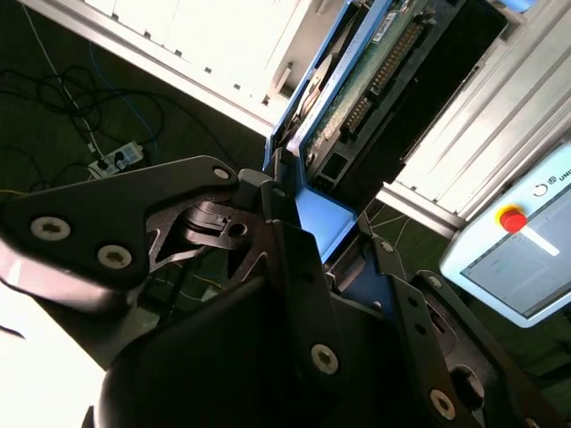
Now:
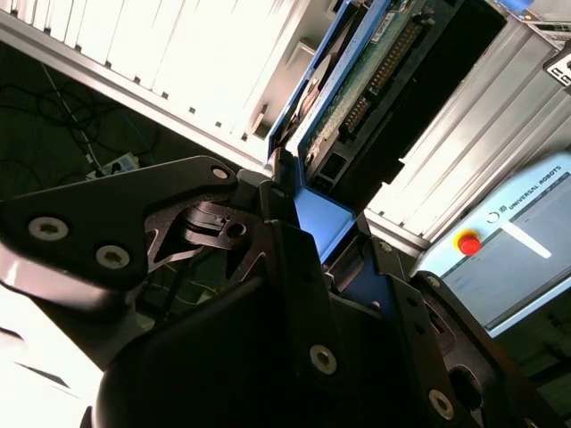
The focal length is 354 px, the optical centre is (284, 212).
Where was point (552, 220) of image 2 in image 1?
out of view
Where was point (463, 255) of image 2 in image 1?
[505, 233]
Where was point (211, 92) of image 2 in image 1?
[230, 48]
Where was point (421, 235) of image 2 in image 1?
[456, 213]
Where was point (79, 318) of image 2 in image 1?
on the gripper
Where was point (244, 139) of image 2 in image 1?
[265, 103]
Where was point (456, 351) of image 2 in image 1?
on the gripper
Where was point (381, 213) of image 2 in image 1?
[413, 188]
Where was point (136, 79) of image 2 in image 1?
[146, 34]
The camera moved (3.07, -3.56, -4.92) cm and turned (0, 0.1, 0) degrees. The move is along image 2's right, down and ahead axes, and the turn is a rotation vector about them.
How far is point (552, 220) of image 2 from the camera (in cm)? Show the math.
Match in image 1: out of view, so can't triangulate
Estimated depth ≈ 50.7 cm
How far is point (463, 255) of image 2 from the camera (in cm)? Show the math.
Match in image 1: (505, 233)
Lens distortion: small
With the camera's turn undone = (505, 233) rotated by (0, -0.1, 0) degrees = (504, 233)
Shift in x = 504 − 463 = 41 px
Pixels from centre = 504 − 284 = 220 px
Depth = (focal length × move right − pixels from centre × move ahead) / shift = (354 × 3.07 − 220 × (-4.92)) / 41 = (1086.78 − (-1082.4)) / 41 = 2169.18 / 41 = 52.9 cm
